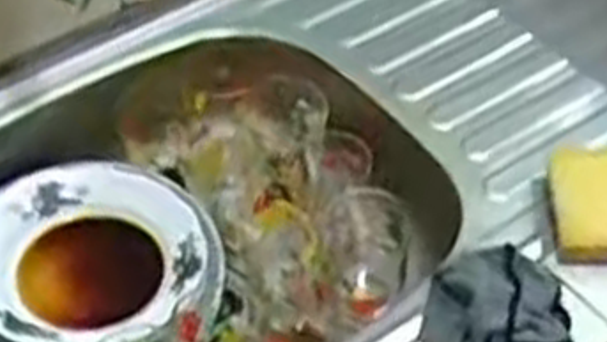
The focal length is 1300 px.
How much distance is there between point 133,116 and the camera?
3.510 ft

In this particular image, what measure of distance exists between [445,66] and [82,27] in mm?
301

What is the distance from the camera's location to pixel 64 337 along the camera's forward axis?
0.932m

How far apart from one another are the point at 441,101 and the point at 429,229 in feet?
0.352

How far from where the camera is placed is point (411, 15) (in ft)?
3.715

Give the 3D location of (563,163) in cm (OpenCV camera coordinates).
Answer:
(19.5, -0.5, 96.6)

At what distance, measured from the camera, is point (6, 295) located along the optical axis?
3.096 feet

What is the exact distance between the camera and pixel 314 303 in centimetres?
98.6

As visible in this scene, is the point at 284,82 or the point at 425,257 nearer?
the point at 425,257

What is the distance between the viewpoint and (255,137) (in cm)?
107.3

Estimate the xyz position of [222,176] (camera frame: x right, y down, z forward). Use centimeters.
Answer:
(-6.6, 0.4, 105.8)

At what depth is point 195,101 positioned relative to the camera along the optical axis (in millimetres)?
1085

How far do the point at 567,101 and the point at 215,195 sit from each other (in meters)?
0.292

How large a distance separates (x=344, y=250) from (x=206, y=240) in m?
0.108

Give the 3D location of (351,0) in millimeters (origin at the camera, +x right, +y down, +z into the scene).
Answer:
(42, -148, 1140)

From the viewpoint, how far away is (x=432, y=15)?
3.710 feet

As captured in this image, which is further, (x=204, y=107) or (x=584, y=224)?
(x=204, y=107)

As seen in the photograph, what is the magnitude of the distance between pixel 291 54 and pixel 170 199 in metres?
0.169

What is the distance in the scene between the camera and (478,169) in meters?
0.997

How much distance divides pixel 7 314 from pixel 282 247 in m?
0.211
